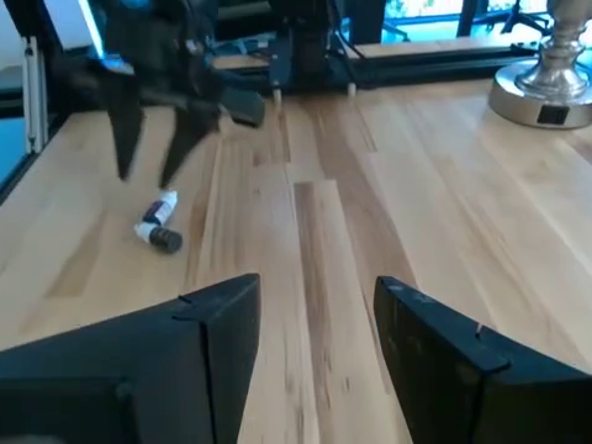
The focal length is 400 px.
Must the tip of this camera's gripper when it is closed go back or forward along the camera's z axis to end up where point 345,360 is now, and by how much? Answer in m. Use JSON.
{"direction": "forward", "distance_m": 0.156}

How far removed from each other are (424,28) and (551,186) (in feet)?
10.288

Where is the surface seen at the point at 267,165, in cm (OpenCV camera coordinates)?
(-3.2, -6.2, 44.5)

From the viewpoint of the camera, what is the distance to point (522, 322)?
282 millimetres

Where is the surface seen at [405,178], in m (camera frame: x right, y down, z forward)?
(0.112, -0.045, 0.417)

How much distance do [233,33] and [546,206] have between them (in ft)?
2.015

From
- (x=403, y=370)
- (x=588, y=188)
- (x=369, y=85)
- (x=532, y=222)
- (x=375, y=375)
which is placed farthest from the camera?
(x=369, y=85)

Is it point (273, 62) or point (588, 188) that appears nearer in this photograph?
point (588, 188)

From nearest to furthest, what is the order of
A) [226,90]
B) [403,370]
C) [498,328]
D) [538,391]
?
[538,391] → [403,370] → [498,328] → [226,90]

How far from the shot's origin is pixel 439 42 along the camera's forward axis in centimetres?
67.2

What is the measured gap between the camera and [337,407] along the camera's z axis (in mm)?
242

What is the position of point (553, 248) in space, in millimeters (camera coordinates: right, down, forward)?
(211, 22, 333)

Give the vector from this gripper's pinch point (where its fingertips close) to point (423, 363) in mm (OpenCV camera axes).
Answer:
(17, 9, -31)

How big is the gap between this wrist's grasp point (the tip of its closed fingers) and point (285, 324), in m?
0.188

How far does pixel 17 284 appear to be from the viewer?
327 mm

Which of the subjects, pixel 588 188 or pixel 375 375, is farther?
pixel 588 188

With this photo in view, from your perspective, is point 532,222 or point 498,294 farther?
point 532,222

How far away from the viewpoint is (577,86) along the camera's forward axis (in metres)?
0.469

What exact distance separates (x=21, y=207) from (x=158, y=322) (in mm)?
434

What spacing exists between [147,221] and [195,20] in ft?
0.580

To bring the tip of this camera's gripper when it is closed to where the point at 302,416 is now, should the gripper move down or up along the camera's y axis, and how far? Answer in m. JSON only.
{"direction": "down", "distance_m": 0.098}

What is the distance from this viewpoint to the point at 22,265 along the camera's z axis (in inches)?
13.51

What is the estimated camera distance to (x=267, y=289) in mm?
314

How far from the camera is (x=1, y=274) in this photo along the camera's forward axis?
0.337m

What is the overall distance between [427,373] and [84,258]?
34.3 centimetres

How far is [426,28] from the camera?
10.100 feet

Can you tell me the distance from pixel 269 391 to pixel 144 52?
254 millimetres
